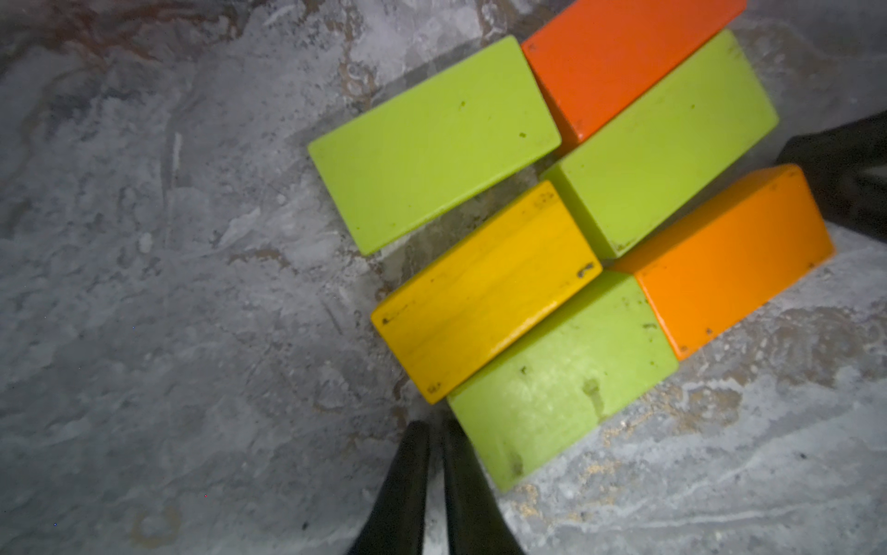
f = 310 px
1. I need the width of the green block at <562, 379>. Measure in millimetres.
30 millimetres
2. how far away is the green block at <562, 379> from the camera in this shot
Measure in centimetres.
8.2 centimetres
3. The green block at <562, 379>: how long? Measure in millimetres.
58 millimetres
